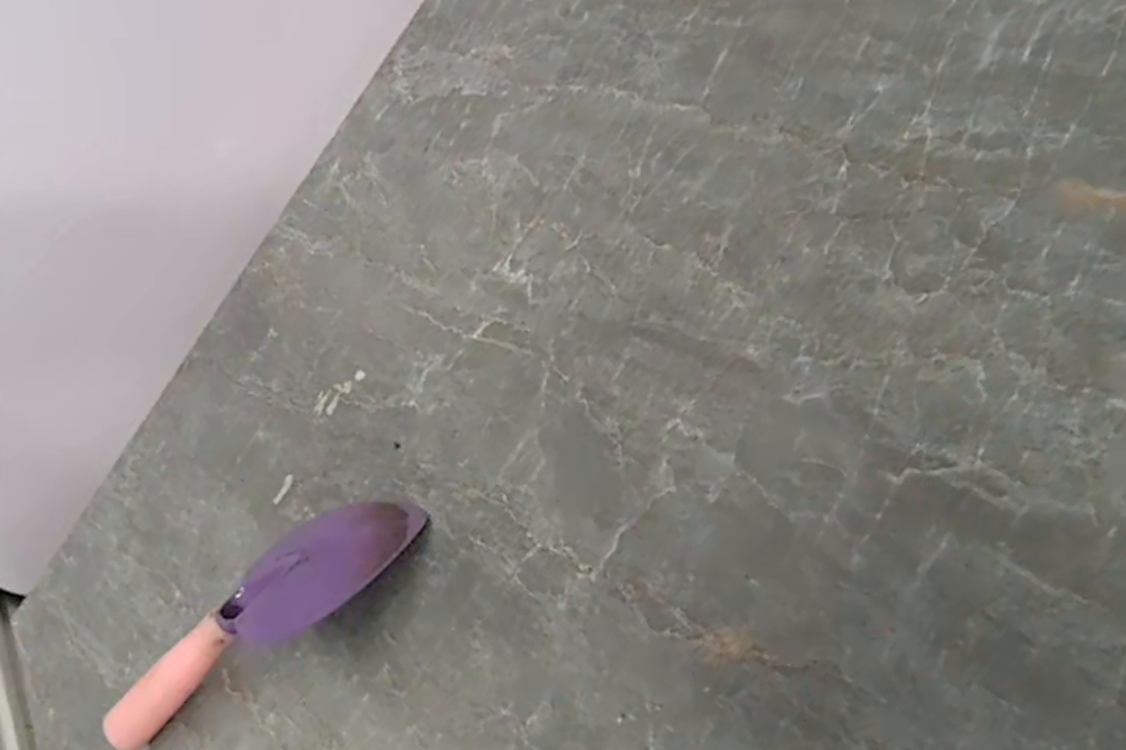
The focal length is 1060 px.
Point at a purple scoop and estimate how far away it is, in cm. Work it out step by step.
Position in the image: (337, 548)
Endpoints: (232, 634), (402, 502)
Size in the image = sqrt((402 - 232)^2 + (634 - 502)^2) = 215 px
Physical size: about 9.6 cm
Depth = focal length * physical size / size in the image = 1060 * 9.6 / 215 = 47.3 cm
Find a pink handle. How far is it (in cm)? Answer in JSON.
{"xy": [160, 692], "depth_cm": 52.8}
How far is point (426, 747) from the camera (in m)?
0.427
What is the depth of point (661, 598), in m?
0.375
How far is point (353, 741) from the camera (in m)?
0.456
